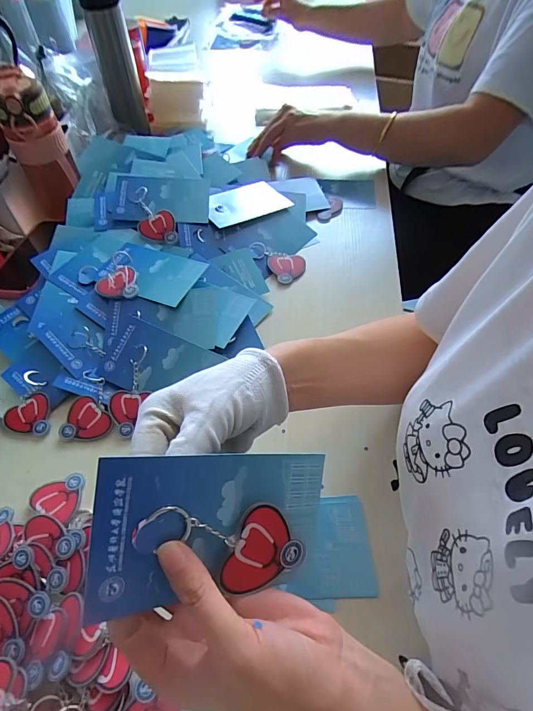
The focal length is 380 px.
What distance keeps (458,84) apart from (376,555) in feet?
2.84

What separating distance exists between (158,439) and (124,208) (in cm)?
46.7

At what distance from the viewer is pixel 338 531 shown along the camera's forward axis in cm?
32.9

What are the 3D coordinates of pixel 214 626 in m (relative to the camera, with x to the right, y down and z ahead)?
(-0.024, 0.123, 0.156)

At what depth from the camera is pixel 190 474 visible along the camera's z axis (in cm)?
18.2

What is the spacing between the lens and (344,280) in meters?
0.58

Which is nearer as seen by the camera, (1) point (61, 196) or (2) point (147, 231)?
(2) point (147, 231)

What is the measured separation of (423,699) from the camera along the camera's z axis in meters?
0.19

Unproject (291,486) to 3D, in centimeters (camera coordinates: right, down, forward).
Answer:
(1.4, 7.9, 21.8)

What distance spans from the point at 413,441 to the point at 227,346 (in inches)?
9.36

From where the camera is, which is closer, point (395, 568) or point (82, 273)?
point (395, 568)

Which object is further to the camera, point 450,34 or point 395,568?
point 450,34

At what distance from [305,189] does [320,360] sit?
0.46 metres

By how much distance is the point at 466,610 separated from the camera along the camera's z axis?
197 millimetres

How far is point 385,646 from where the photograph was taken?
268mm

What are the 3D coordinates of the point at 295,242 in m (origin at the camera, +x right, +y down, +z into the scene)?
(0.040, -0.161, 0.584)

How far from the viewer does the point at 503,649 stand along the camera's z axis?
0.17m

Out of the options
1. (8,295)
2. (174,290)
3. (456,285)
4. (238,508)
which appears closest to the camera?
(238,508)

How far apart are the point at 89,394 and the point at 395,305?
1.474 ft

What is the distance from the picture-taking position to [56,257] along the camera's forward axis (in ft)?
1.68

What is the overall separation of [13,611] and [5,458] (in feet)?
0.52

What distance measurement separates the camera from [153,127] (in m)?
0.89

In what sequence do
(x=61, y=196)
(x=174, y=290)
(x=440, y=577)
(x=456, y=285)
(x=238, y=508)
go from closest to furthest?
(x=238, y=508) → (x=440, y=577) → (x=456, y=285) → (x=174, y=290) → (x=61, y=196)
